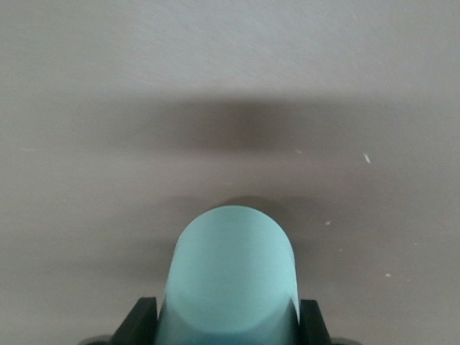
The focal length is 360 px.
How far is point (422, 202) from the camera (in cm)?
22.3
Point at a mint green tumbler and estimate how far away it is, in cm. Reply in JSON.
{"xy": [226, 343], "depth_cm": 11.8}
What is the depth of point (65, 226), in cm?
22.6
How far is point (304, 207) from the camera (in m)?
0.22
